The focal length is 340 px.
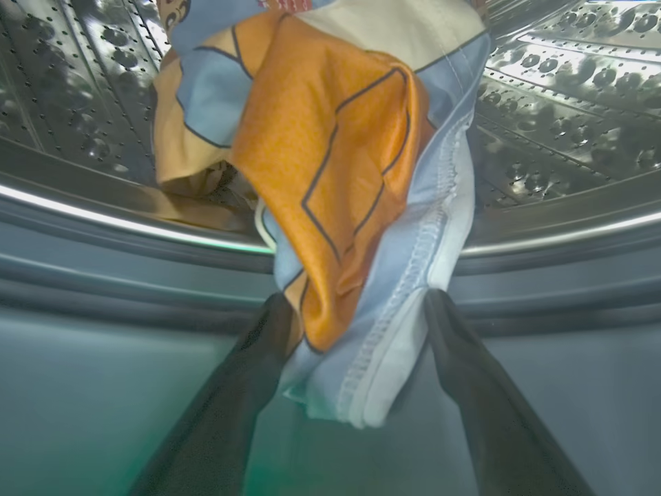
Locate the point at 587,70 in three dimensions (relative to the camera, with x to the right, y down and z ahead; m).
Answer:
(0.184, -0.128, 0.217)

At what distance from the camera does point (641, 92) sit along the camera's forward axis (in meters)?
0.186

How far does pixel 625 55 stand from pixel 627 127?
57mm

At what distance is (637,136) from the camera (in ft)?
0.597

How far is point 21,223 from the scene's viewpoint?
10.8cm

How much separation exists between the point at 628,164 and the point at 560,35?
132mm

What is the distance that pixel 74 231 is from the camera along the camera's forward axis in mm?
108

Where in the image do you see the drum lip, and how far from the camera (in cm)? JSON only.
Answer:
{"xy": [616, 226], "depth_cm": 9.2}

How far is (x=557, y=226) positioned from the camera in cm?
10.4

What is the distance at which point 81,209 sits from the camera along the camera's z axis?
10.9 cm

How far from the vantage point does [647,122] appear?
17.9cm

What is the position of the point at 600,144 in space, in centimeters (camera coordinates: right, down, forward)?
(17.5, -6.7, 19.8)

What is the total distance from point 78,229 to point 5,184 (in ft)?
0.080

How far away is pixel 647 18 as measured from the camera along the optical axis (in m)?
0.190

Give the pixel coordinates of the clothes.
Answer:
(333, 138)
